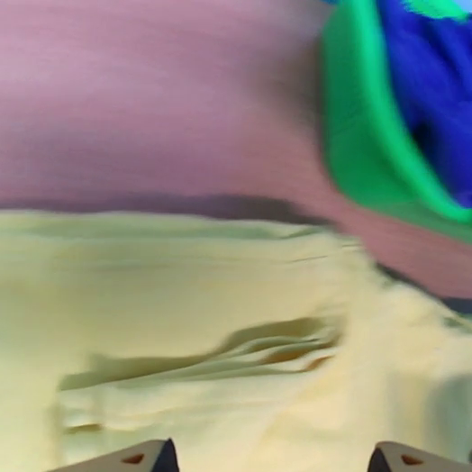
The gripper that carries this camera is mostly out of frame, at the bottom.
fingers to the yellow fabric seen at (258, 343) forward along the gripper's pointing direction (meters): 0.120
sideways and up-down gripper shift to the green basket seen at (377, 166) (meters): right: 0.059, up: 0.045
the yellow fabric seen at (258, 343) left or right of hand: left
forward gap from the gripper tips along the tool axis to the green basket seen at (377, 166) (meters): 0.164
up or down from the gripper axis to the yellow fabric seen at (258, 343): down
